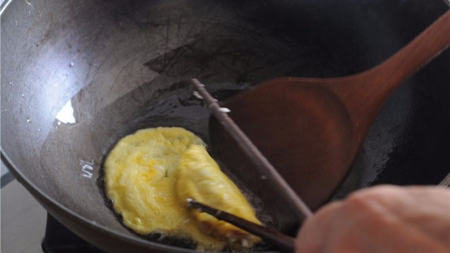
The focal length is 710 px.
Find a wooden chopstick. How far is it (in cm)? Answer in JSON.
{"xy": [252, 150], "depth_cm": 36.8}
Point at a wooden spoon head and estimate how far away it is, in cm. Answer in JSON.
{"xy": [292, 136], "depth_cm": 46.5}
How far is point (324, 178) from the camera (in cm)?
45.6
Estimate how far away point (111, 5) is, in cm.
54.1
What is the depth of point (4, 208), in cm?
50.7
